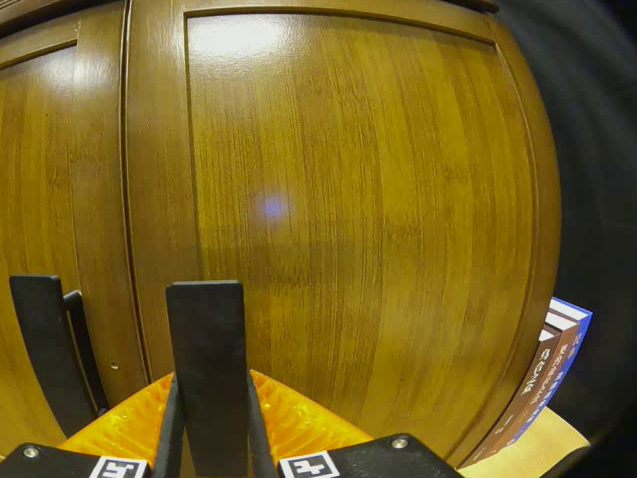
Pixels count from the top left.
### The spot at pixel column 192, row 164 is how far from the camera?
around 14.5 cm

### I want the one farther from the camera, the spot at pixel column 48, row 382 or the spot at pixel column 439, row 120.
the spot at pixel column 439, row 120

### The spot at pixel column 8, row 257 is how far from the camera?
around 13.3 cm

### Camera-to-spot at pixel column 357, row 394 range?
around 19.0 cm

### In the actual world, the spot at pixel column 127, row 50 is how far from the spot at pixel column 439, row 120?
around 18.9 cm

